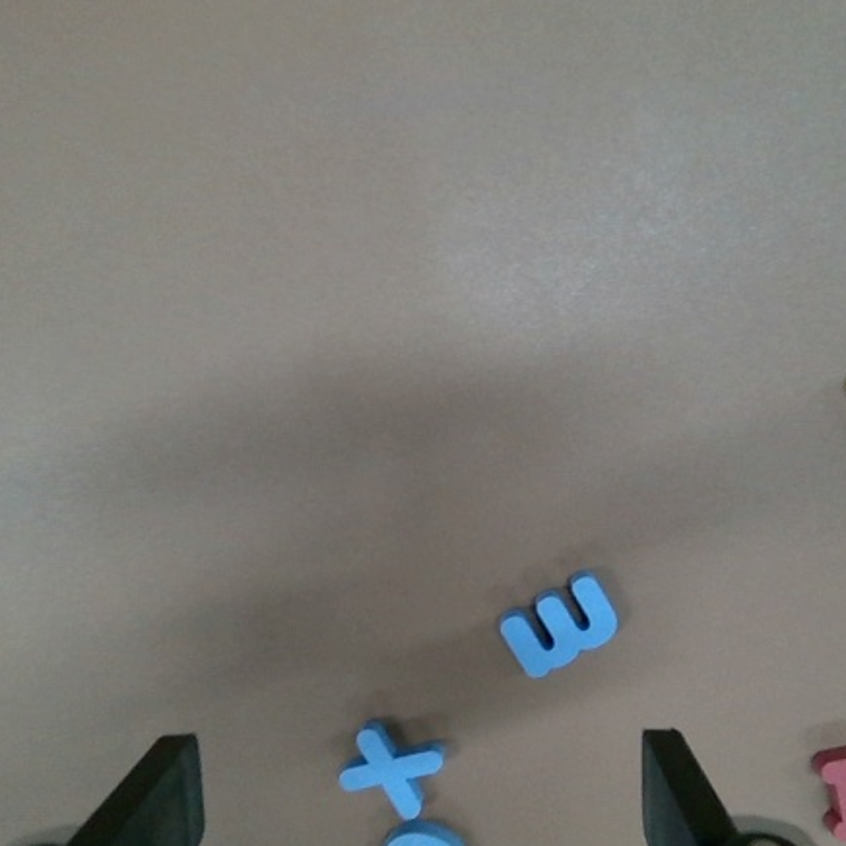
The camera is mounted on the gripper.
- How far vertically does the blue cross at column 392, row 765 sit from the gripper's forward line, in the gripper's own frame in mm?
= down 55
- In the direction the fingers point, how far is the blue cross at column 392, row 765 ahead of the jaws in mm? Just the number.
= 93
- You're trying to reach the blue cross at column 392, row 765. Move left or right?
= left
